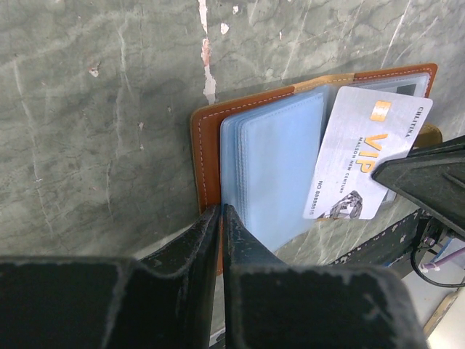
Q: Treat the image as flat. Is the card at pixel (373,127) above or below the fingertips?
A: above
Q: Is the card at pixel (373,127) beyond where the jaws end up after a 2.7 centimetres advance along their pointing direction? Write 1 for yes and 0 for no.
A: 1
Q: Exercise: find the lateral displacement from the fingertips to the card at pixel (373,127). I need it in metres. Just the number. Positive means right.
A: 0.078
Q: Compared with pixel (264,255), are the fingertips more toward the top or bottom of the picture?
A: top
